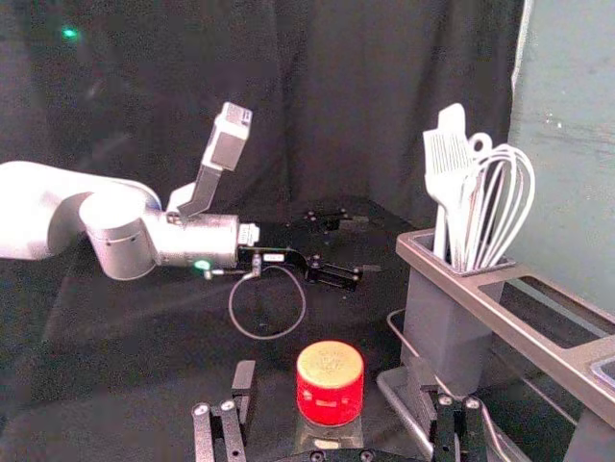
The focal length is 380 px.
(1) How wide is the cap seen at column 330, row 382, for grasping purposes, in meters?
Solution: 0.028 meters
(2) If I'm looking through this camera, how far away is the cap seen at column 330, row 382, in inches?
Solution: 6.0 inches
